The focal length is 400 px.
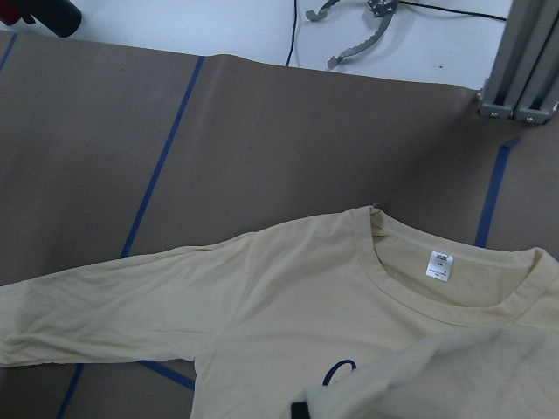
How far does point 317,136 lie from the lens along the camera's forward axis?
481mm

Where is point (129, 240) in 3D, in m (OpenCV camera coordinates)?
(-0.195, 0.042, 0.522)

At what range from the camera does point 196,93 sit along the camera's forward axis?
0.553m

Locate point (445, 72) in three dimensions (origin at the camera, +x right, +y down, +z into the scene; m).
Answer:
(0.229, -0.189, 0.562)

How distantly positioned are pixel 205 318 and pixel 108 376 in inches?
5.57

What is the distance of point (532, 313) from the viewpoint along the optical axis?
14.53 inches

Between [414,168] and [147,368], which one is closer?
[414,168]

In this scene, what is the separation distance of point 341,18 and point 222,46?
0.676ft

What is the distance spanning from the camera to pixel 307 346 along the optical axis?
419mm

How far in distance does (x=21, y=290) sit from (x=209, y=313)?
286 mm

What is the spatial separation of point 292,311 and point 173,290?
14.9cm

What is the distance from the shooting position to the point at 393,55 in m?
0.592

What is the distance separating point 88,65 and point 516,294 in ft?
2.147

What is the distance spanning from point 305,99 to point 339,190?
0.421 ft

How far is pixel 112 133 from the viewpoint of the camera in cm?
57.8

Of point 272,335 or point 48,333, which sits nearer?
point 272,335

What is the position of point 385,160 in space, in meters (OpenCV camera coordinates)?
(0.117, -0.053, 0.449)

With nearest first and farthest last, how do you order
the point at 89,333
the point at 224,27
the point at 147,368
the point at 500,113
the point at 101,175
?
the point at 500,113, the point at 147,368, the point at 89,333, the point at 101,175, the point at 224,27

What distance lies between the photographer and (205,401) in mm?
433

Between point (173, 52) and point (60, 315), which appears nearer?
point (60, 315)

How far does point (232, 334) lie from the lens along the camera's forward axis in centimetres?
44.8

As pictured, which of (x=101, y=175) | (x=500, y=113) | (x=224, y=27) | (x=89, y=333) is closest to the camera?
(x=500, y=113)

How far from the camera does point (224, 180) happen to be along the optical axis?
0.503 m
